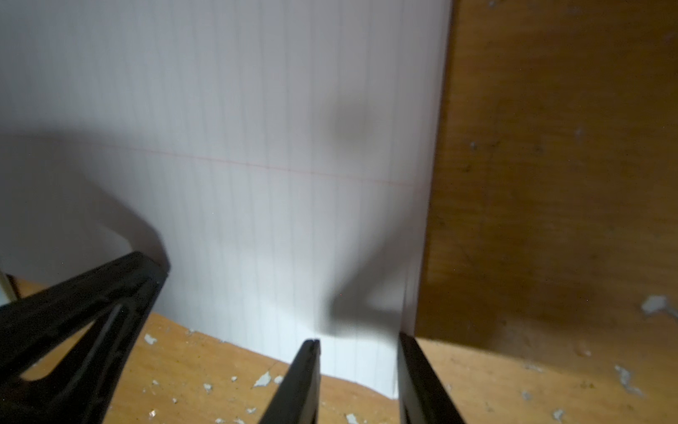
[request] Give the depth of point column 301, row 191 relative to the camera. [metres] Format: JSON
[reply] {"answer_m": 0.091}
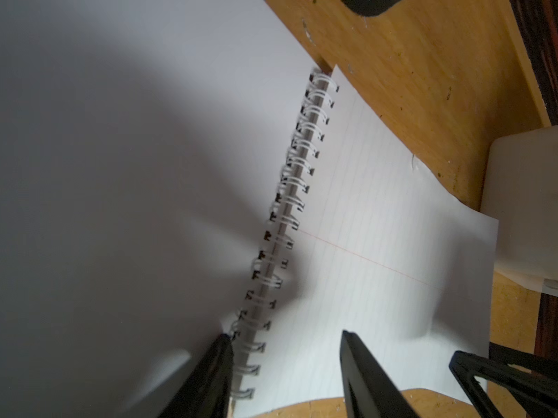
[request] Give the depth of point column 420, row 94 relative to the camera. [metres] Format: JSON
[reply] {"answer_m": 0.179}
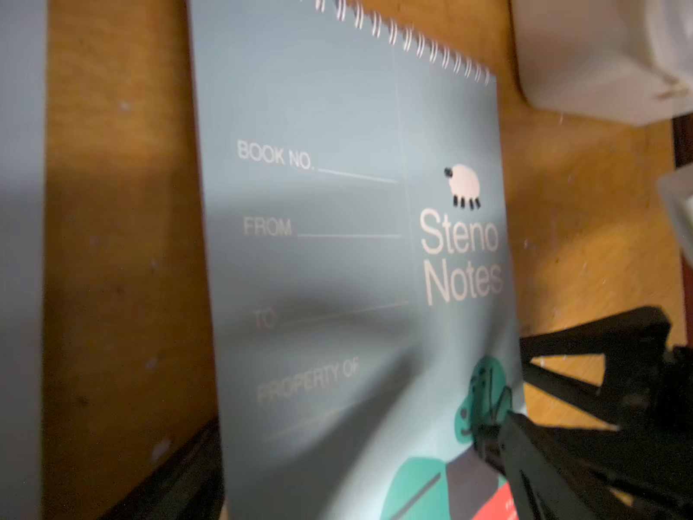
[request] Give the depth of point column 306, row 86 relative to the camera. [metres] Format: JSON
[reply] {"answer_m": 0.099}
